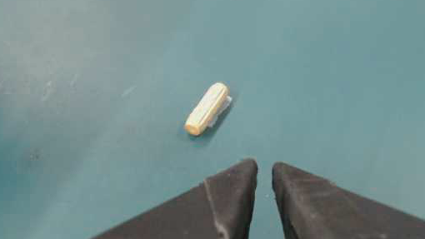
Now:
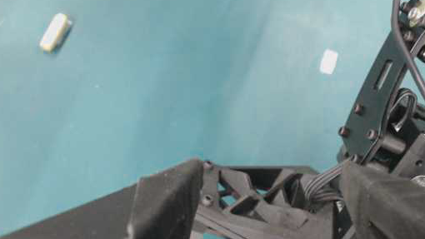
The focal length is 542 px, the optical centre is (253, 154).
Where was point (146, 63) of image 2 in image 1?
[373, 105]
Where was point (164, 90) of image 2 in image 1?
[406, 145]
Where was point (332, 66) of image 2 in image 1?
out of view
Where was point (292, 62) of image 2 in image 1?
out of view
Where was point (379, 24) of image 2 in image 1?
out of view
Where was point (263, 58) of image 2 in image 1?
out of view
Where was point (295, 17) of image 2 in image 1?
out of view
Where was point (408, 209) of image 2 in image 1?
on the gripper
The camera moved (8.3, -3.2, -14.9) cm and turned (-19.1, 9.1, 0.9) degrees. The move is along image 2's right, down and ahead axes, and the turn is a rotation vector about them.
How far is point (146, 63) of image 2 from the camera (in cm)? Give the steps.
Same point in image 1: (373, 105)
Lens distortion: small
Corrected for the turn = (373, 105) rotated by (19.1, -9.1, -0.9) degrees = (289, -89)
Parallax in y = -89 - 63 = -152 px
Pixels from centre = -89 - 154 = -243 px
Depth = (focal length × move down - pixels from centre × move ahead) / parallax = (542 × (-3.2) - (-243) × (-14.9)) / (-152) = (-1734.4 - 3620.7) / (-152) = -5355.1 / (-152) = 35.2 cm
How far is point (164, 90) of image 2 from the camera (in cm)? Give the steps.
Same point in image 1: (406, 145)
Lens distortion: small
Corrected for the turn = (406, 145) rotated by (19.1, -9.1, -0.9) degrees = (321, -43)
Parallax in x = 321 - 164 = 157 px
Pixels from centre = 321 - 253 = 68 px
Depth = (focal length × move right - pixels from centre × move ahead) / parallax = (542 × 8.3 - 68 × (-14.9)) / 157 = (4498.6 - (-1013.2)) / 157 = 5511.8 / 157 = 35.1 cm
